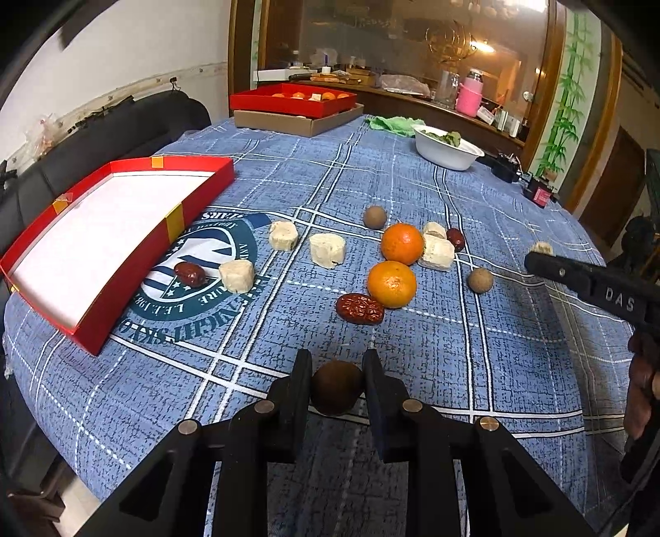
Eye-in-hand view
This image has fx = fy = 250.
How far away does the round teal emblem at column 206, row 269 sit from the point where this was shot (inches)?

7.2 in.

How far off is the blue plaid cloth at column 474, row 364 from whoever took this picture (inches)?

5.8 in.

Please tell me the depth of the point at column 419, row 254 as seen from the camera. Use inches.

7.5 in.

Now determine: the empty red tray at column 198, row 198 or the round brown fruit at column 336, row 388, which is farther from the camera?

The empty red tray.

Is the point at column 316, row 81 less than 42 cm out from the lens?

No.

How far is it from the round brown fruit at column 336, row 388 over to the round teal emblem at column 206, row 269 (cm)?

14.2 cm.

